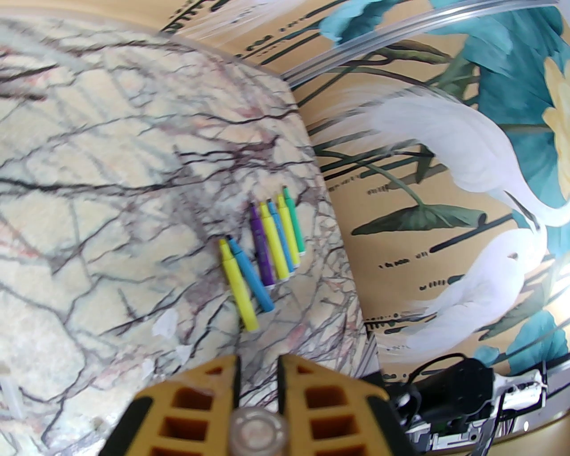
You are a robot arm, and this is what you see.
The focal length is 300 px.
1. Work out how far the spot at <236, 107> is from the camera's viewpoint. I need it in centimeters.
Around 46.9 centimeters.
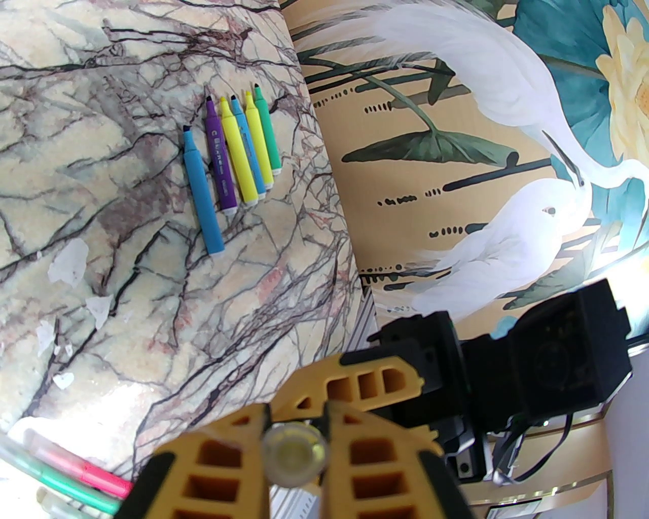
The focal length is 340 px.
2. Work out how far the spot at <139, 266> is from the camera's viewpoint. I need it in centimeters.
Around 22.9 centimeters.
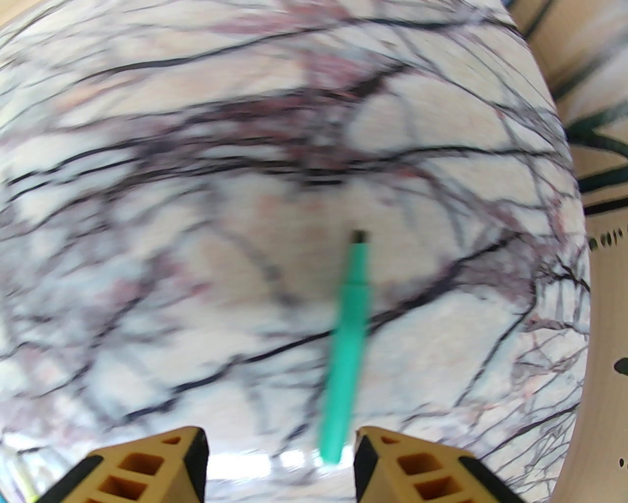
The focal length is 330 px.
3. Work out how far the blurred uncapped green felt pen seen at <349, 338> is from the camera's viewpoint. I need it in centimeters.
Around 14.4 centimeters.
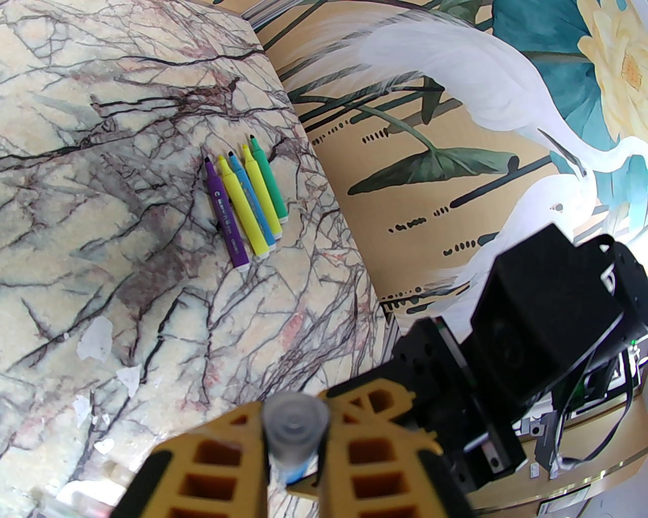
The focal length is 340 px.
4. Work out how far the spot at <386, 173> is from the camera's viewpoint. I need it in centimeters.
Around 64.0 centimeters.
